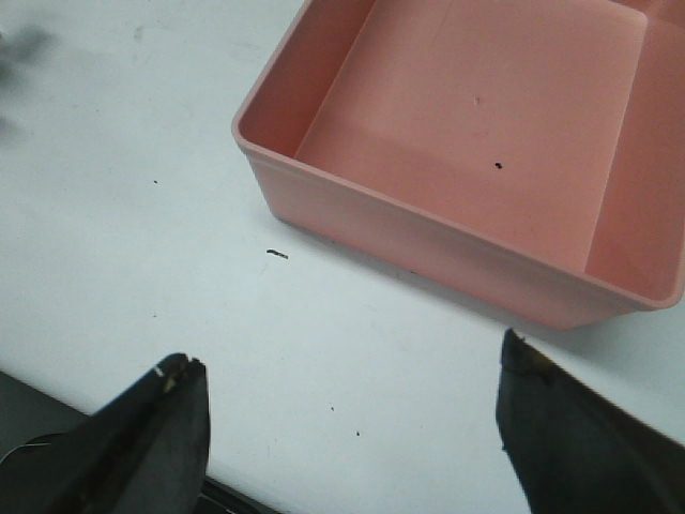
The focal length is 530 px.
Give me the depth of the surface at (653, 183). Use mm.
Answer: Looks like 324 millimetres.
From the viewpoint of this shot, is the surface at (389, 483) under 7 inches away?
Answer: No
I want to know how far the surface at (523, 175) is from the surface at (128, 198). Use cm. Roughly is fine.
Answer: I get 28 centimetres.
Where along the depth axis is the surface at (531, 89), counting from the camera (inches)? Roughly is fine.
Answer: That's 16 inches.
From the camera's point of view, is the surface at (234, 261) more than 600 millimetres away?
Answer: No
